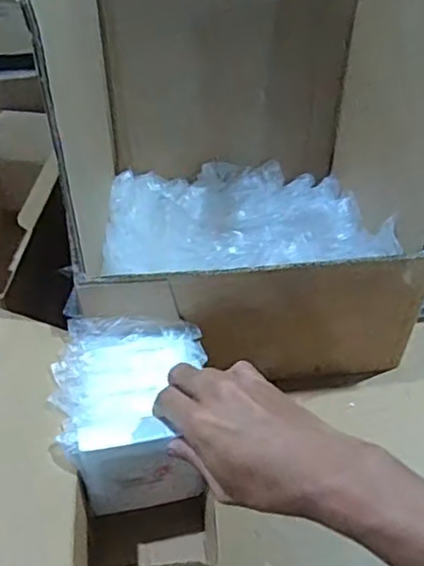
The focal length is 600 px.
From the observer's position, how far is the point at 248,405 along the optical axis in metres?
0.359

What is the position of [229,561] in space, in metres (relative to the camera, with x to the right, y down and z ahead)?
(0.013, 0.217, 0.454)

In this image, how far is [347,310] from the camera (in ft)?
1.780

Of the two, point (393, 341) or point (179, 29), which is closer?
point (393, 341)

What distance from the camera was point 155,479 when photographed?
0.441m

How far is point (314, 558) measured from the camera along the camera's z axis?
461 mm

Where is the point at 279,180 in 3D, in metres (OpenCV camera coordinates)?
(0.084, -0.125, 0.758)

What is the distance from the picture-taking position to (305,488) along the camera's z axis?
334mm

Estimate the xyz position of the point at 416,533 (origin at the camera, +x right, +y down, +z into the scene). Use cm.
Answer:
(11.0, 13.5, 31.5)

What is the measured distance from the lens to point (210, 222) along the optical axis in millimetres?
679

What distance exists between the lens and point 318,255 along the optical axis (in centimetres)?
63.6

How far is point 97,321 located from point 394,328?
0.271m

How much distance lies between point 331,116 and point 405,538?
54.2 centimetres

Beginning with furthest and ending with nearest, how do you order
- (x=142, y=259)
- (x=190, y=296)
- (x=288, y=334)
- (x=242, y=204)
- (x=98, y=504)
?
1. (x=242, y=204)
2. (x=142, y=259)
3. (x=288, y=334)
4. (x=190, y=296)
5. (x=98, y=504)

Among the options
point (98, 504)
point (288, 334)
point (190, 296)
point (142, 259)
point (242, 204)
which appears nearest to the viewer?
point (98, 504)

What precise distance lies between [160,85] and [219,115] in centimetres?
7.9

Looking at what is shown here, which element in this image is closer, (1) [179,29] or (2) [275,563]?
(2) [275,563]

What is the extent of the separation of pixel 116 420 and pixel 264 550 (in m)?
0.162

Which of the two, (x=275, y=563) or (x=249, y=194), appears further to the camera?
(x=249, y=194)

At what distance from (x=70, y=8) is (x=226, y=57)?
17.4 cm

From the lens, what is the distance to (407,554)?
1.041 feet

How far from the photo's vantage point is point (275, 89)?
2.350ft

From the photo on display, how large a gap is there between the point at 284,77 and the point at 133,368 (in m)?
0.405
